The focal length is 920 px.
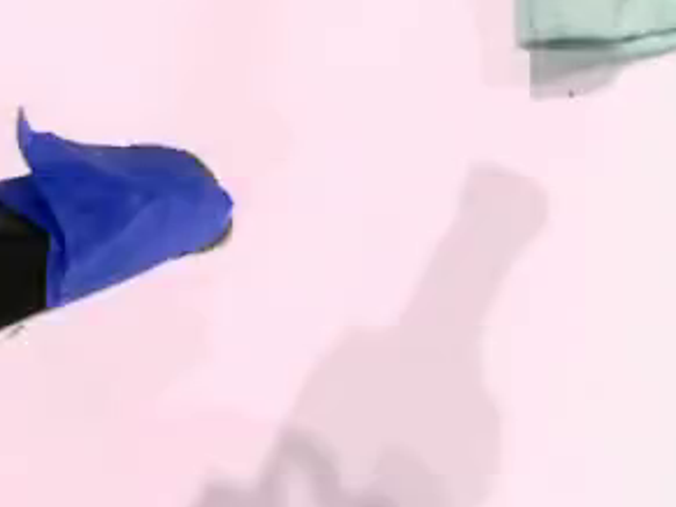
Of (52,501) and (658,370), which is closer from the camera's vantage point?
(658,370)

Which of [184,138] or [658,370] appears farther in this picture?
[184,138]

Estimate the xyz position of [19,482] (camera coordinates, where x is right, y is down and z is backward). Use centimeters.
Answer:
(-7.2, 5.2, -20.0)

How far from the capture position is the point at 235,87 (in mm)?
193

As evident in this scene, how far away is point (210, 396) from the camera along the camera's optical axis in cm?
17.9

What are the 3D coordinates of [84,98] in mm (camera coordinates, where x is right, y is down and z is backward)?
(-61, -37, -215)

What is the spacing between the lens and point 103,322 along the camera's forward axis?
0.646ft

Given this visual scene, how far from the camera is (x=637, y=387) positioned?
14.1cm

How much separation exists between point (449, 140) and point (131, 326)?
0.078 meters

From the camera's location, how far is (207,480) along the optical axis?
17.6 cm

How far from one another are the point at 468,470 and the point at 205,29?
110 mm

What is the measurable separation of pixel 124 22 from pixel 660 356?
5.53 inches

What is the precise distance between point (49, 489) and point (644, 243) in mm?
132

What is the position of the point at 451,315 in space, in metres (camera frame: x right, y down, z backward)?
(0.019, 0.011, -0.158)

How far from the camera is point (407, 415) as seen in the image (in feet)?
0.519

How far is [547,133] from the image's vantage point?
0.156 meters

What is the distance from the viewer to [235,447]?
17.4cm

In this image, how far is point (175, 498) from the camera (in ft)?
0.585

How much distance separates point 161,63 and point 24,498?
0.102 meters
